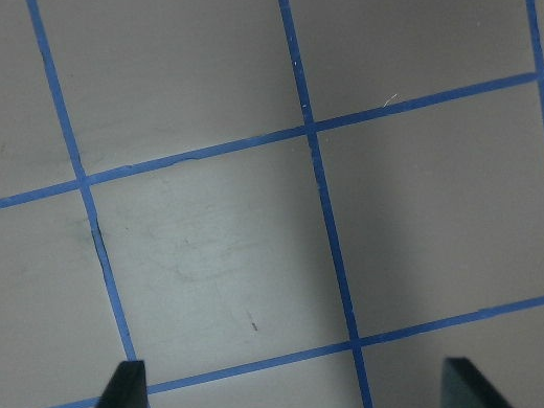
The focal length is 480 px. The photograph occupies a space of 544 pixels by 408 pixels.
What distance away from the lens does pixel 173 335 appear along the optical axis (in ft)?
1.72

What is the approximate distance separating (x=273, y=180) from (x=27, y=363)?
0.33 meters

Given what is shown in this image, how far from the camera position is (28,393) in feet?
1.73

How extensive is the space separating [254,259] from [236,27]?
0.784 feet

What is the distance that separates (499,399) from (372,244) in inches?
15.77

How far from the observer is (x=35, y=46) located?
0.47m

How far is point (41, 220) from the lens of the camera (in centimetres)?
49.7

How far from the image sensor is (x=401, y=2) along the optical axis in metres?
0.48

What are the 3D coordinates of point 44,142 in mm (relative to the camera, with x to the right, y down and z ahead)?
(-232, -63, 485)

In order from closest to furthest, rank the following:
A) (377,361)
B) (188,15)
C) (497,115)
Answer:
1. (188,15)
2. (497,115)
3. (377,361)

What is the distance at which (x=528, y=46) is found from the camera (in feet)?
1.62

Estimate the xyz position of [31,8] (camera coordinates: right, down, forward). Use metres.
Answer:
(-0.237, -0.193, 0.464)

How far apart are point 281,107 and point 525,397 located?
423 millimetres

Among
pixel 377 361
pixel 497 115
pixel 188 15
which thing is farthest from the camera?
pixel 377 361

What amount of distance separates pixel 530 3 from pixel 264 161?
310mm

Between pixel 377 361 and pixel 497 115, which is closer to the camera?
pixel 497 115

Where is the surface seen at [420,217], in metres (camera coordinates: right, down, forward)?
(0.156, 0.014, 0.518)

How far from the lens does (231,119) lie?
19.36 inches

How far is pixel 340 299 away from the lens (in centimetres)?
52.8

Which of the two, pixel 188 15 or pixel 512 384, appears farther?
pixel 512 384

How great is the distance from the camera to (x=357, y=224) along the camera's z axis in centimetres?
51.6

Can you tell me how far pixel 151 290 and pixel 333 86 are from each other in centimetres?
28.6
